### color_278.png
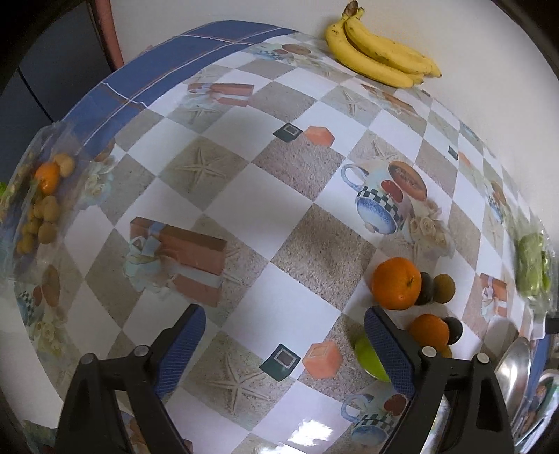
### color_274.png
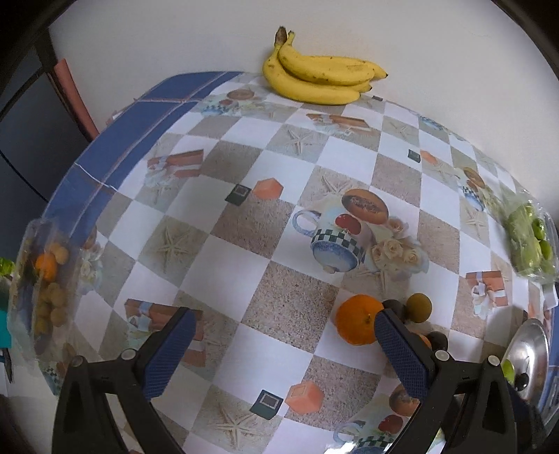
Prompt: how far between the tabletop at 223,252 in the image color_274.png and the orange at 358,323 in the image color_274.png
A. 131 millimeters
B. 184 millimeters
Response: A

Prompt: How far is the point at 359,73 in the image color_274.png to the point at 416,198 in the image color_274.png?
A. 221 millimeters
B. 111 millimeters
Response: A

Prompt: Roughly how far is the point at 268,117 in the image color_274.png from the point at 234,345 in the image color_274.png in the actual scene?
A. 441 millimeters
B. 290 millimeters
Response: B

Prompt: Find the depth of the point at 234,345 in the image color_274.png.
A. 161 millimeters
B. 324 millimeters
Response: A

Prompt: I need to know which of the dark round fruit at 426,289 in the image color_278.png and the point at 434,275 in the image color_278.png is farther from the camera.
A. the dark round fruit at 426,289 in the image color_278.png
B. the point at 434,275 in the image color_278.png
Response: B

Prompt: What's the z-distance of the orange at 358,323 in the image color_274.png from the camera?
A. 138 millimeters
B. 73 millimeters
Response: A

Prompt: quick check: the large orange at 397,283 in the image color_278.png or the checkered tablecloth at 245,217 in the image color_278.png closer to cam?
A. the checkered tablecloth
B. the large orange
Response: B

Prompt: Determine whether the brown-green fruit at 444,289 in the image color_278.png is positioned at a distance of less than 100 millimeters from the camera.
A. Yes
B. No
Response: B

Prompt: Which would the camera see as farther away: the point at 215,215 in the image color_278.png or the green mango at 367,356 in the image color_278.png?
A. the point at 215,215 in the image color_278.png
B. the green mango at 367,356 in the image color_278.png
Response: A

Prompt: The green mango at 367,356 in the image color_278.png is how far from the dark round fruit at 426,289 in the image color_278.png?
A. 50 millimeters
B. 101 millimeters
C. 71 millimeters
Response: C

